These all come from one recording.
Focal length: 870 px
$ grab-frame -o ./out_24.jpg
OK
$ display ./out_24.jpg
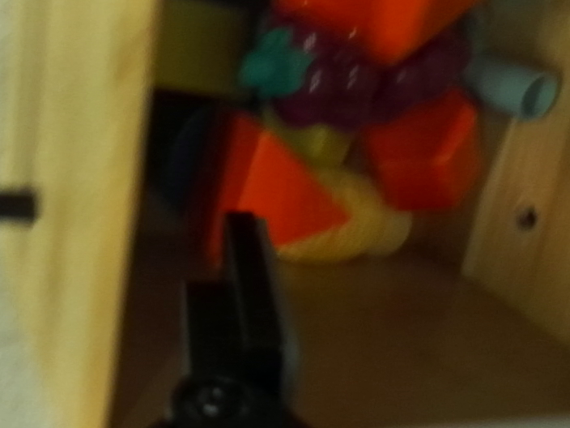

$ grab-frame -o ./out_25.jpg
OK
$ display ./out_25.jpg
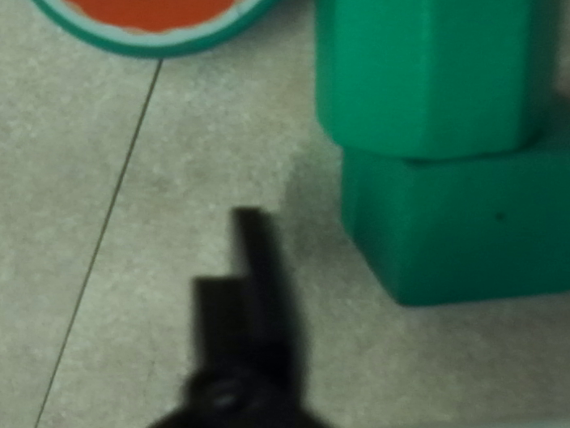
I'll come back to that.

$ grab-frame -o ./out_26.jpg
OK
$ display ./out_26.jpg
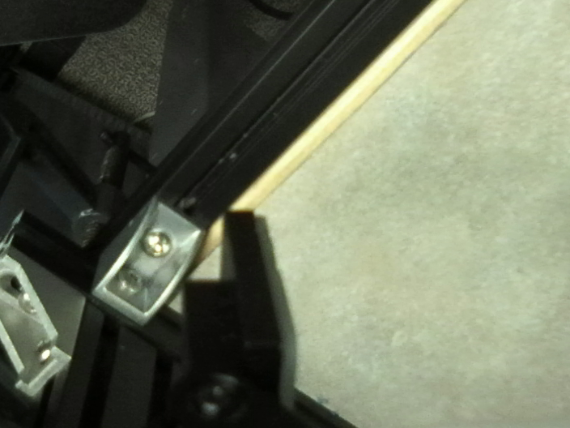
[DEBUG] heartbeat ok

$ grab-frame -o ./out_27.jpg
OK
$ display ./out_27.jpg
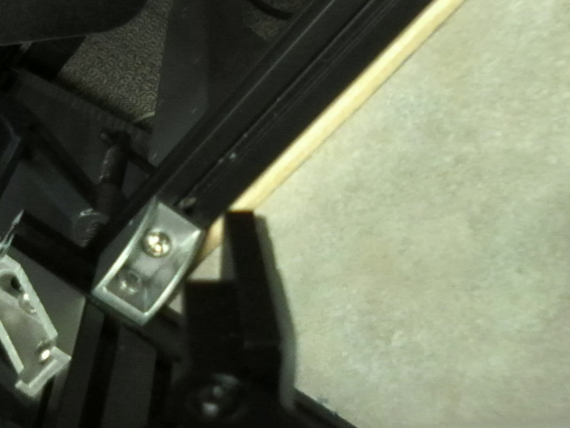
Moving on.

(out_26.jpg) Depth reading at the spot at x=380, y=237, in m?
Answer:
0.267
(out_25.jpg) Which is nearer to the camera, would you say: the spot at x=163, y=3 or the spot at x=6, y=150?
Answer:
spot at x=163, y=3
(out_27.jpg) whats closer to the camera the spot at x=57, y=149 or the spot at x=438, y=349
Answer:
spot at x=438, y=349
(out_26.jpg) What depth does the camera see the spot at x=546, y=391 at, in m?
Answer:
0.303
